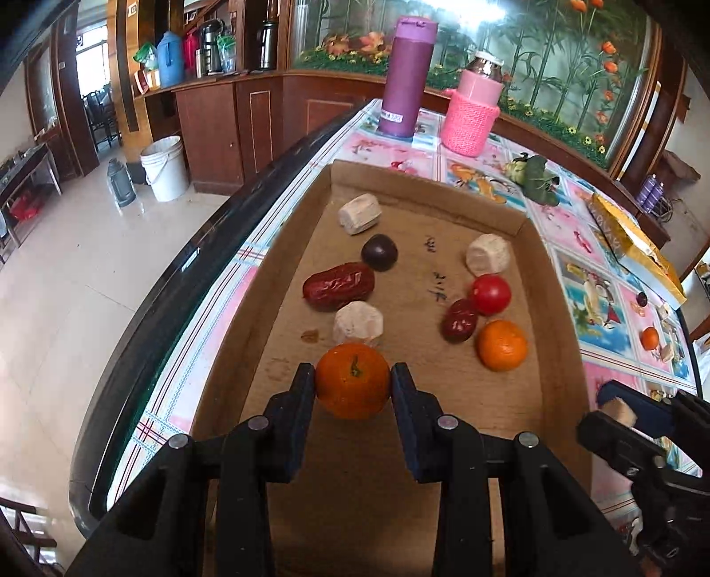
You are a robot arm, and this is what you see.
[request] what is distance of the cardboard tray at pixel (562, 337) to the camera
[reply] 15.4 cm
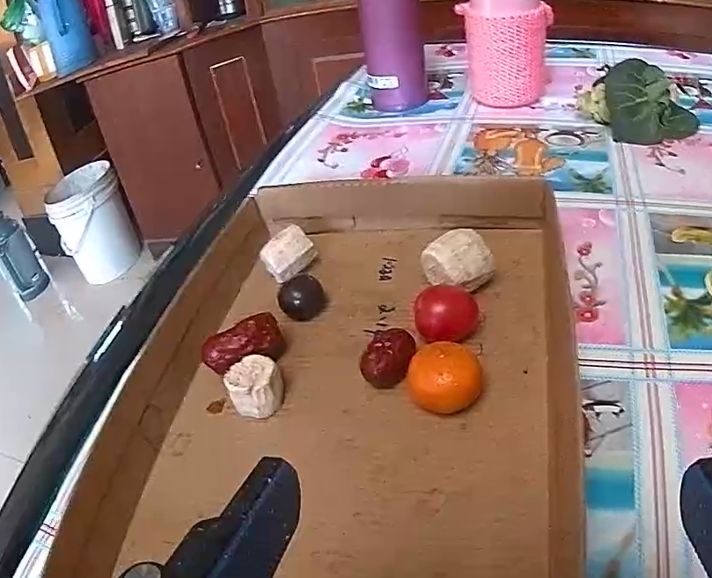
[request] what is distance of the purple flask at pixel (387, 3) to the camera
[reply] 47.8 cm
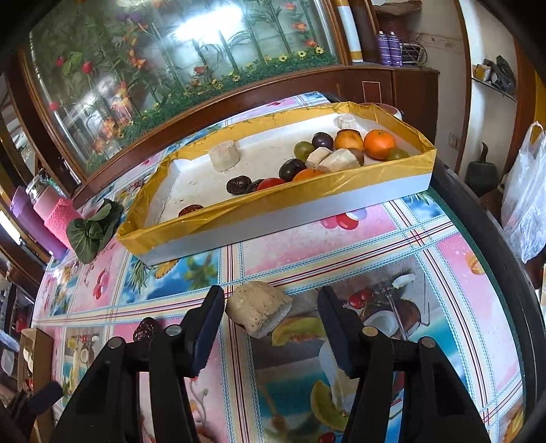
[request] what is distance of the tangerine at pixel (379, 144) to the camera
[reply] 17.4 cm
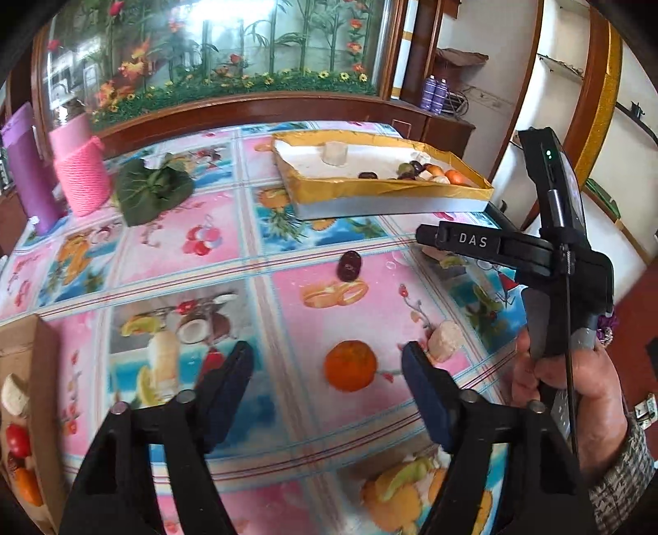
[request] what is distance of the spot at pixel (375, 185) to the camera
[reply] 23.4 cm
